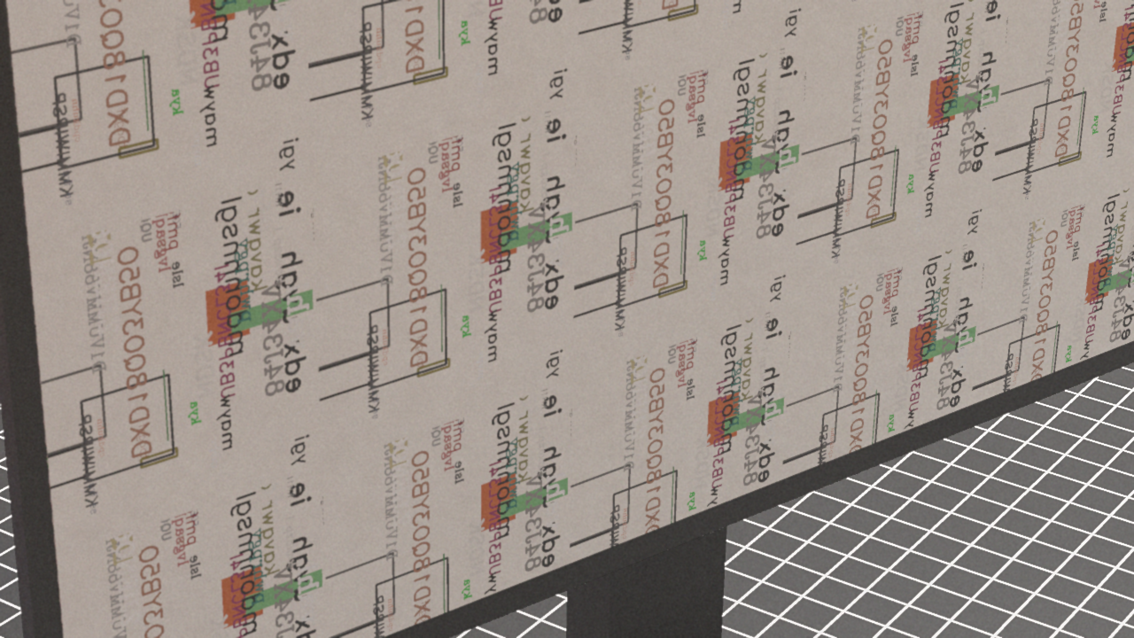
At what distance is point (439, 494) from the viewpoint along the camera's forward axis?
2.665 feet

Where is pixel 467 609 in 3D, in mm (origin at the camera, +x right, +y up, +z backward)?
(-34, -98, -840)

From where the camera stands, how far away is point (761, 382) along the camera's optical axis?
0.890 m

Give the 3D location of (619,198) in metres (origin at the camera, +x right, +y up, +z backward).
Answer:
(0.017, 0.039, -0.814)

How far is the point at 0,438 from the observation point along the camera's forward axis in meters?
1.240

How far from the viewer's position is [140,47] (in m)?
0.681

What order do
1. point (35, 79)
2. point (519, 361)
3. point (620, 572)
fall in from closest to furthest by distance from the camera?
point (35, 79)
point (519, 361)
point (620, 572)

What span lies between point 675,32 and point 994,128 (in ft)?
0.559

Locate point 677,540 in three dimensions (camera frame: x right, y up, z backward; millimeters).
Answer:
(39, -79, -894)

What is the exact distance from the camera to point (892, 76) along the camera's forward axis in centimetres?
87.4

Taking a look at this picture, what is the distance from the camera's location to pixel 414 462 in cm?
80.0

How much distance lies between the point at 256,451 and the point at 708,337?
0.594 feet

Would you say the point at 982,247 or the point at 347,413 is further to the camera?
the point at 982,247

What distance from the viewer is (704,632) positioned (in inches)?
36.90

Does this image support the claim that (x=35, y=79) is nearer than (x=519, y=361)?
Yes

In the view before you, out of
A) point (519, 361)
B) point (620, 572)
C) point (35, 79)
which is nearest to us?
point (35, 79)

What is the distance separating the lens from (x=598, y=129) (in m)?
0.797

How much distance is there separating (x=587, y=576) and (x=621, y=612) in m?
0.039

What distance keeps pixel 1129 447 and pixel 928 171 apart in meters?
0.393

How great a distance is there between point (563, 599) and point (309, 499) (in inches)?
13.88

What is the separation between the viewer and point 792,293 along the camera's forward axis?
883 mm

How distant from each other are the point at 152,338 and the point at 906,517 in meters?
0.550
